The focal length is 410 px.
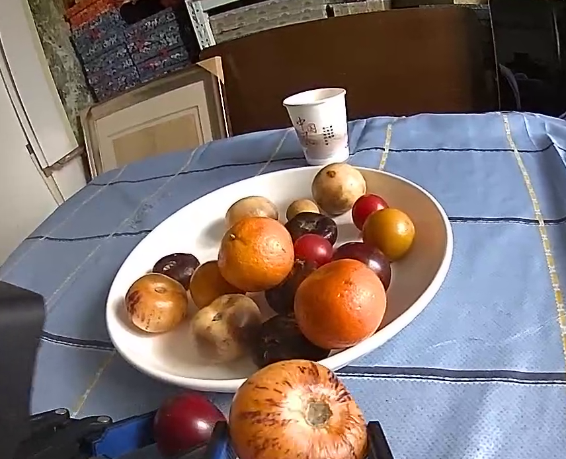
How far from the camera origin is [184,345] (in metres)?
0.261

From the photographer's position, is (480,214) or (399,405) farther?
(480,214)

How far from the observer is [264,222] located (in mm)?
247

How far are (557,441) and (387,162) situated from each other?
0.361 m

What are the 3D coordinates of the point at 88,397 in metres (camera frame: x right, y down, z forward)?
(-0.144, 0.115, 0.254)

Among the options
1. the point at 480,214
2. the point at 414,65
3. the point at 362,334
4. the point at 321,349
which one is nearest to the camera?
the point at 362,334

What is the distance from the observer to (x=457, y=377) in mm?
199

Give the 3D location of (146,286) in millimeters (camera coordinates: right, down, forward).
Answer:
(-94, 36, 267)

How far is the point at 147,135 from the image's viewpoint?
4.764ft

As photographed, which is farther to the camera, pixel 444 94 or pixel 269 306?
pixel 444 94

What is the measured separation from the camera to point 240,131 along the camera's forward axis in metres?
1.399

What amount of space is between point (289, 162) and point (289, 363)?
0.429 meters

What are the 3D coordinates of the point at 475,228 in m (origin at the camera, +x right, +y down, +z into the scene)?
(0.158, -0.007, 0.312)

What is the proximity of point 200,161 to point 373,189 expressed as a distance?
34.7 cm

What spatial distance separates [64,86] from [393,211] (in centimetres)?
168.5

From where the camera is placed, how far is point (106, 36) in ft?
4.772

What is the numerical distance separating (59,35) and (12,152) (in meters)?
0.558

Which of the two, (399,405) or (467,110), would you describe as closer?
(399,405)

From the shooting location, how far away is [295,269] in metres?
0.254

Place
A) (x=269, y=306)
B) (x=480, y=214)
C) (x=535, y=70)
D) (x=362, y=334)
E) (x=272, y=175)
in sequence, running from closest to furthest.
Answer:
1. (x=362, y=334)
2. (x=269, y=306)
3. (x=480, y=214)
4. (x=272, y=175)
5. (x=535, y=70)

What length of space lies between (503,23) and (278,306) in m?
1.140

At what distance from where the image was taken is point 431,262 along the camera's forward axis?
0.246m

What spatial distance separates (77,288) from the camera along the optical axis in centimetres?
39.5
